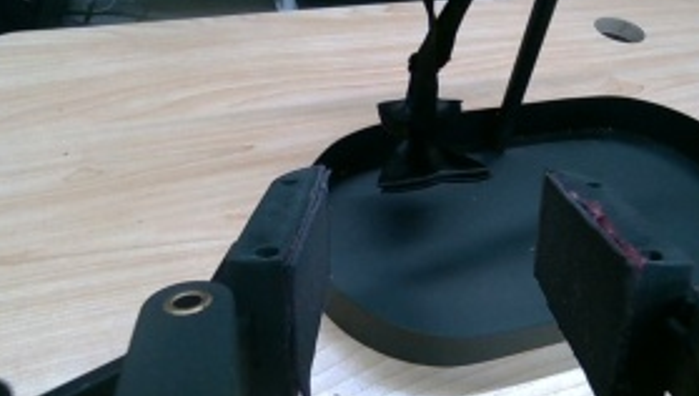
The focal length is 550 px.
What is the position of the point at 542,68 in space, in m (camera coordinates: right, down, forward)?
(0.165, -0.110, 0.450)

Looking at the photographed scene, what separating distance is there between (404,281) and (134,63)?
27.3 cm

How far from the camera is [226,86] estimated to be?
407mm

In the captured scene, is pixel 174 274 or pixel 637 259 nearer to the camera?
pixel 637 259

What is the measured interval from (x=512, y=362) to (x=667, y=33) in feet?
1.36

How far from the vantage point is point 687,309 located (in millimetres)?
68

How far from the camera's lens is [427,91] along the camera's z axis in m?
0.28

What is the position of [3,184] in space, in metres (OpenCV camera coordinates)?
(-0.201, -0.008, 0.329)

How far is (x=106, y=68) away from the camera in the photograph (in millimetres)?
414

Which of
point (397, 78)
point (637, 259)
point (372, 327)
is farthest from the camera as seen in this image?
point (397, 78)

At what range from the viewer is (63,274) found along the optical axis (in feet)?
0.95

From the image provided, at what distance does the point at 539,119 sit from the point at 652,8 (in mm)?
290

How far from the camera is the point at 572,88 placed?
0.43 m

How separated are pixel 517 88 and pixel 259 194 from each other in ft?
0.56

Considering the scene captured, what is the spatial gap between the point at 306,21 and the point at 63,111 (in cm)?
21.0

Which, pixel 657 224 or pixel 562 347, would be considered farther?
pixel 657 224

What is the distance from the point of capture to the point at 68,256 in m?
0.30

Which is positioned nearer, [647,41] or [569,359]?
[569,359]

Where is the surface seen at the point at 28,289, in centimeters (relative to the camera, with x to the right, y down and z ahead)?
(-15.9, 4.5, 28.2)

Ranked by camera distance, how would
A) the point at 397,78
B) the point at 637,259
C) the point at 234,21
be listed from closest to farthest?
the point at 637,259 → the point at 397,78 → the point at 234,21

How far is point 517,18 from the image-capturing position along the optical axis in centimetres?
51.0

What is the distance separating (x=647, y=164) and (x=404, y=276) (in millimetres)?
206

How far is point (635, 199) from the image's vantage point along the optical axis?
1.136 ft
